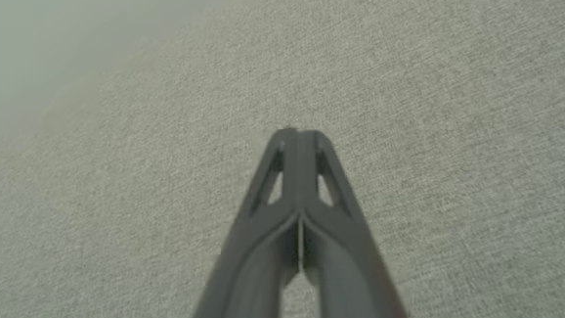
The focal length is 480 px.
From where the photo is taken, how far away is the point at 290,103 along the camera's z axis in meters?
0.256

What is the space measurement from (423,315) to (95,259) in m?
0.182

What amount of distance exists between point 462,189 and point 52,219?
0.259m

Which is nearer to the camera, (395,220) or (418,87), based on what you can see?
(395,220)

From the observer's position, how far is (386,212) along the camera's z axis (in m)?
0.189

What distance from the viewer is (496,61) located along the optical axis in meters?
0.202

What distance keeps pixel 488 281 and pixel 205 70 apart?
231mm

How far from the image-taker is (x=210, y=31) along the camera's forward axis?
37.7cm

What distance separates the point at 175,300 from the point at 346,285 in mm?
168

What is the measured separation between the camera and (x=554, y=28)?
195 mm

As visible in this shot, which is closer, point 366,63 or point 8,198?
point 366,63

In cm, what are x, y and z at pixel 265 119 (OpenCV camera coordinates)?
(-0.9, -2.1, 25.9)

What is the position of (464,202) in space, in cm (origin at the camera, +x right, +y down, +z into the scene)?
(6.5, 1.5, 17.5)

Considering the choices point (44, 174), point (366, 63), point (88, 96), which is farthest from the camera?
point (88, 96)

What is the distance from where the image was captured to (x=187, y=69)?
347 millimetres

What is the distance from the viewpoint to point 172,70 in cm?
36.2

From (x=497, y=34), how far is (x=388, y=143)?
0.227ft

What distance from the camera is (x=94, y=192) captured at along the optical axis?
311 millimetres

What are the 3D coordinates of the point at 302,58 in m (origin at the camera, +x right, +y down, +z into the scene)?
(0.011, -0.058, 0.275)

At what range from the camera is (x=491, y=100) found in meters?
0.192

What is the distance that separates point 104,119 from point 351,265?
33.7 cm

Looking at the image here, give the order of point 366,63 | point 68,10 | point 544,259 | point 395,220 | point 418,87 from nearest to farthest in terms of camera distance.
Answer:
point 544,259 → point 395,220 → point 418,87 → point 366,63 → point 68,10

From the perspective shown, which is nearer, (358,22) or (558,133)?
(558,133)
